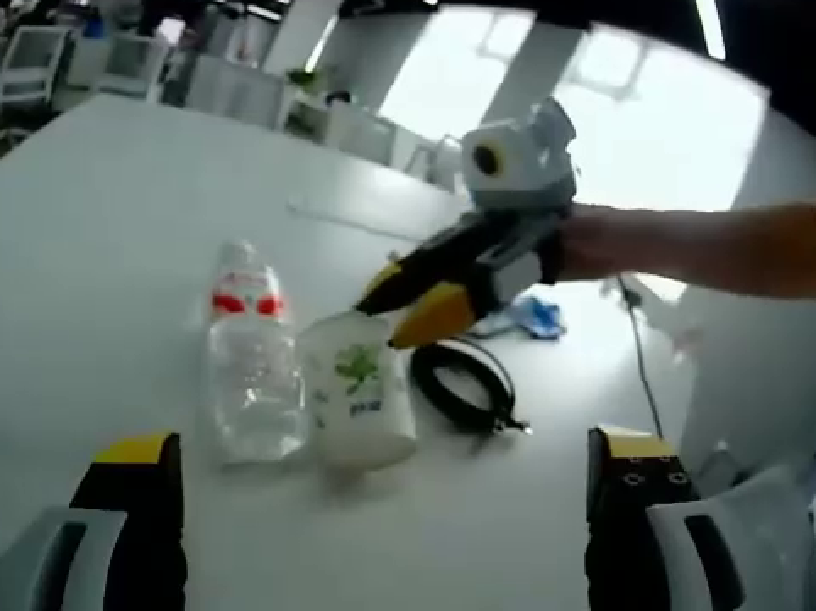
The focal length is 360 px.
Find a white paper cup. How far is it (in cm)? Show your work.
Location: (352, 374)
Endpoints: (307, 400), (404, 382)
Span in the image = sqrt((404 - 307)^2 + (400 - 382)^2) = 99 px
Real span ≈ 5.5 cm
Depth = focal length * real span / span in the image = 360 * 5.5 / 99 = 20.0 cm
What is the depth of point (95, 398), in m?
0.15
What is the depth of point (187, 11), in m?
2.05
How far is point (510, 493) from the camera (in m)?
0.23
